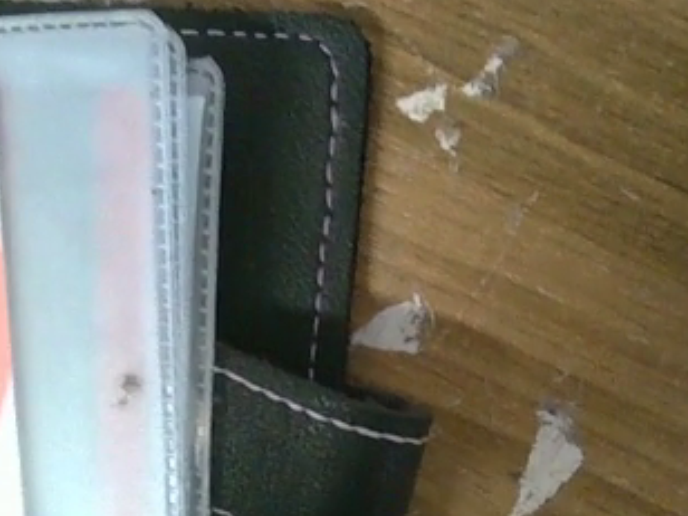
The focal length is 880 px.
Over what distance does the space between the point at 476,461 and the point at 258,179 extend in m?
0.04

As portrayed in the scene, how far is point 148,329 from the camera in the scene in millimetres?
95

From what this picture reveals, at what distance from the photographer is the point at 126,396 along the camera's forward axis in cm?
9.6

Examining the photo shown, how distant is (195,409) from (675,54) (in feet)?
0.21

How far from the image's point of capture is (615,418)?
101mm

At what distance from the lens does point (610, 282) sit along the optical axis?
100 mm

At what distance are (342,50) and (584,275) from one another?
3.7cm

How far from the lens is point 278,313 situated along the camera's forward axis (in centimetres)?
10.2

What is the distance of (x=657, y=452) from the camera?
0.10 m

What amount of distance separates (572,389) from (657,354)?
0.01m

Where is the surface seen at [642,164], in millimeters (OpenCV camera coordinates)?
(32, -10, 99)

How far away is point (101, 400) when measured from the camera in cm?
9.7

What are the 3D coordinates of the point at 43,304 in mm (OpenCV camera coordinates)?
(-34, 5, 98)

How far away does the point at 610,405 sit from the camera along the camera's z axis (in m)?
0.10

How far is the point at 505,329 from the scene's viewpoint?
0.10 m

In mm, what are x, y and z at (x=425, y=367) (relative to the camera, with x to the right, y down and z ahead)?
(10, 13, 105)

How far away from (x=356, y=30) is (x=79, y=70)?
0.100ft

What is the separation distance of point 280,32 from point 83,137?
0.082 feet
